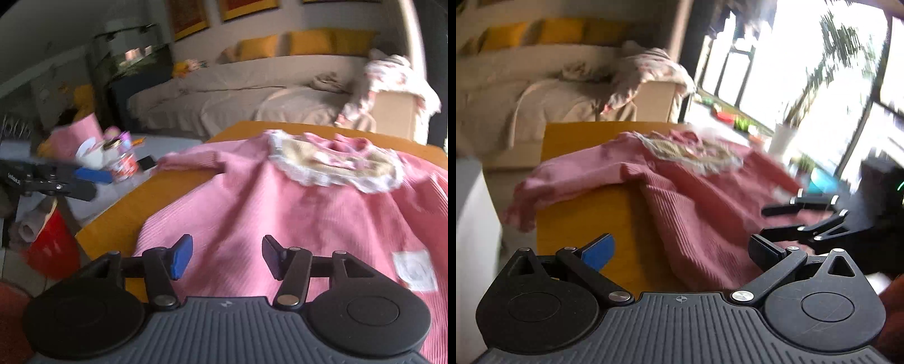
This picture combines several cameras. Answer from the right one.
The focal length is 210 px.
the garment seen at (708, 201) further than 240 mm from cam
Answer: Yes.
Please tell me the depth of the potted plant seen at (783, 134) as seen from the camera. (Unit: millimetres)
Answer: 1896 mm.
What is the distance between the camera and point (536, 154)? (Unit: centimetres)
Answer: 91.4 cm.
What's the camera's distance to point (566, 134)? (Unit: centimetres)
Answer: 41.0 cm.
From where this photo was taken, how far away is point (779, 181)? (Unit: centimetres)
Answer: 44.6 cm.
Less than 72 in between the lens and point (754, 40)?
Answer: No.
